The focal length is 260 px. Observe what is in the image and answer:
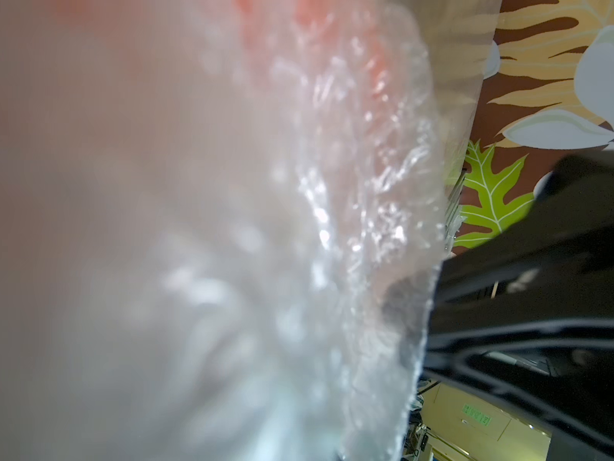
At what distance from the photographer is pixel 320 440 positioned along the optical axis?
0.061 meters

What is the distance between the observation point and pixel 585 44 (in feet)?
1.282

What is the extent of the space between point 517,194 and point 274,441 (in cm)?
60.2

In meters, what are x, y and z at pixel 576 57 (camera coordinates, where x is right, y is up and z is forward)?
(0.387, 0.235, 0.399)

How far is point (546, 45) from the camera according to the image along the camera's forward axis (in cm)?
40.7

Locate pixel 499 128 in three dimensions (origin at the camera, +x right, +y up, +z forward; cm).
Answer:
(33.4, 16.8, 47.4)

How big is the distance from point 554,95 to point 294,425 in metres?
0.578

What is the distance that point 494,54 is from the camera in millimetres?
435

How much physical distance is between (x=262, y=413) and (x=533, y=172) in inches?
23.33

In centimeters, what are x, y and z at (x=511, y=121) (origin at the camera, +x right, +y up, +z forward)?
(34.6, 17.3, 46.3)

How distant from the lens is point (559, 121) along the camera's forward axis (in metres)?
0.435

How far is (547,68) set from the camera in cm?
41.7

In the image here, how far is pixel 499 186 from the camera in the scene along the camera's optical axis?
511 mm

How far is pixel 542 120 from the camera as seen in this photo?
1.453 feet

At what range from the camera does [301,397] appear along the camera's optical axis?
74mm
